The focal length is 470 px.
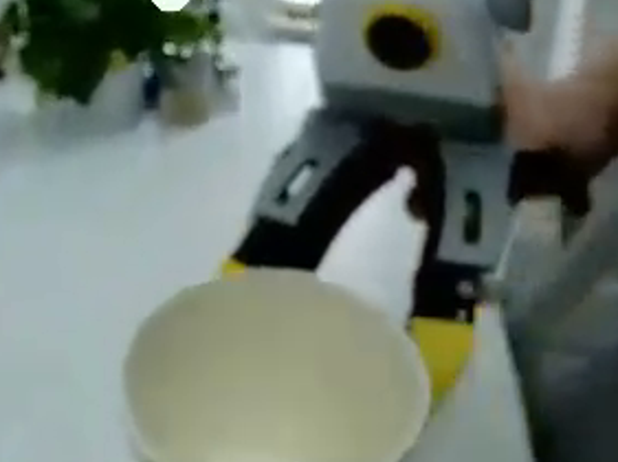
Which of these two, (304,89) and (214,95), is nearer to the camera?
(214,95)

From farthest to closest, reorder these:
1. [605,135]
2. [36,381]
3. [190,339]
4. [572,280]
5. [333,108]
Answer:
[572,280]
[36,381]
[605,135]
[333,108]
[190,339]

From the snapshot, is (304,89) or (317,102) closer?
(317,102)

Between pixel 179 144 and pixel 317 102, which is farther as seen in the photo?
pixel 317 102

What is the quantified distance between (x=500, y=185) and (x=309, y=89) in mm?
981

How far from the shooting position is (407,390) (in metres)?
0.10

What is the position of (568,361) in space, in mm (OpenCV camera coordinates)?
(201, 91, 309)

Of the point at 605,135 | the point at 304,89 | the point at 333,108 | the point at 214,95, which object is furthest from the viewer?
the point at 304,89

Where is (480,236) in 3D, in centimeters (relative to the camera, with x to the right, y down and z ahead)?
(6.2, 0.1, 16.1)

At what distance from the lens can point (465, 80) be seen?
0.16m

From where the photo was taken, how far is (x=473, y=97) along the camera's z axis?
0.16 metres

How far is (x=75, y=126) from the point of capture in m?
0.72

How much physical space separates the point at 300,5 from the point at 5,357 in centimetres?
496.3

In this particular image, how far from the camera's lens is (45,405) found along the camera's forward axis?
0.807 ft

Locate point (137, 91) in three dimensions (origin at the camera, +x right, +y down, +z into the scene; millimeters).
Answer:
(-281, -243, 732)

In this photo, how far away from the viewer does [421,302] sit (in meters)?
0.15

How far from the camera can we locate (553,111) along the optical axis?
0.21m

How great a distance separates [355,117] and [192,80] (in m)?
0.60

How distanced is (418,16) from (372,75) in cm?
3.2

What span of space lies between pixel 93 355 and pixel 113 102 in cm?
53.7

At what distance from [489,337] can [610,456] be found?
0.488 feet

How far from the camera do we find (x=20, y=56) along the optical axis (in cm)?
61.9

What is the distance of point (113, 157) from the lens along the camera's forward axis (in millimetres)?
605
